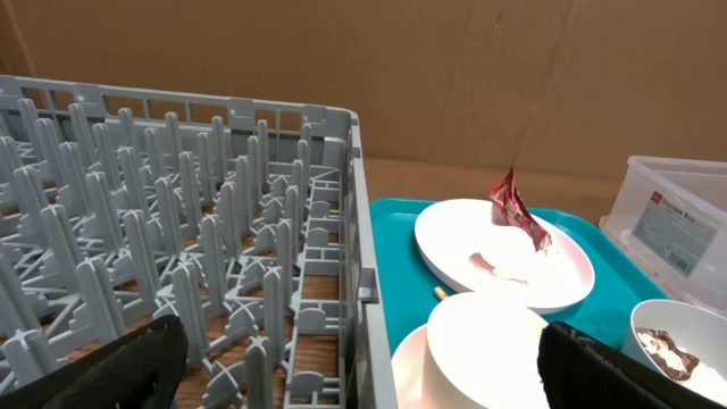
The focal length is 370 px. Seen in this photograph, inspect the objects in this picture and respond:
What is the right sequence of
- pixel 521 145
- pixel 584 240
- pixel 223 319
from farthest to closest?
pixel 521 145 > pixel 584 240 > pixel 223 319

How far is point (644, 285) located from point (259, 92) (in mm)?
546

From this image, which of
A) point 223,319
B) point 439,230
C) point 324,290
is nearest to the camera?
point 223,319

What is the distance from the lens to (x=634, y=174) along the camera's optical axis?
432 mm

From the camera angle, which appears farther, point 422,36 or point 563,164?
point 563,164

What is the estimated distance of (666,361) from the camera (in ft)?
0.90

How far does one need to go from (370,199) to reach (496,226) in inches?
6.39

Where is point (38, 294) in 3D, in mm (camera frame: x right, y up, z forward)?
(-244, -67, 273)

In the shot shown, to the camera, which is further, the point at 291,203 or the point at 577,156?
the point at 577,156

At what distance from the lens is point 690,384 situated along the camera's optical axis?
26.7 centimetres

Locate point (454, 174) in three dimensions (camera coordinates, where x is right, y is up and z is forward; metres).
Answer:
(0.145, 0.050, 0.598)

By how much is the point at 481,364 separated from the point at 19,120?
22.80 inches

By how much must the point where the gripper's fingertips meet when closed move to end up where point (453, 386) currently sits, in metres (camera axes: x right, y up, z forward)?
(0.042, -0.051, 0.076)

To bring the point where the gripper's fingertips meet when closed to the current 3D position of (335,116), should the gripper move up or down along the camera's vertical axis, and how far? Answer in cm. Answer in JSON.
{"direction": "up", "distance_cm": 14.9}

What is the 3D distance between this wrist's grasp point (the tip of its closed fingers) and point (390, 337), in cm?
21.5

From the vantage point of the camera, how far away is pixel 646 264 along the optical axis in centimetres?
41.2

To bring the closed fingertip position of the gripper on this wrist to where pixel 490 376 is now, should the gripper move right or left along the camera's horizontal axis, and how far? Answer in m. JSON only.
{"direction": "right", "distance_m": 0.063}

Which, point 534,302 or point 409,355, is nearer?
point 409,355

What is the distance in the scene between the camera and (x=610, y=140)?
0.63 metres

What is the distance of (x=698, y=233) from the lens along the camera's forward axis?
358mm

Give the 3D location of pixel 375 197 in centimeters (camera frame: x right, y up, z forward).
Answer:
(1.4, 1.1, 50.1)

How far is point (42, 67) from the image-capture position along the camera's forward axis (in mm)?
525

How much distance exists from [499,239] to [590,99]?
342mm

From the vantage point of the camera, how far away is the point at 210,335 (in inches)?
11.08

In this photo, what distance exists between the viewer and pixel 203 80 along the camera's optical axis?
0.54m

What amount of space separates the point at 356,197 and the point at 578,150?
523mm

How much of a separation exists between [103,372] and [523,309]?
0.21 metres
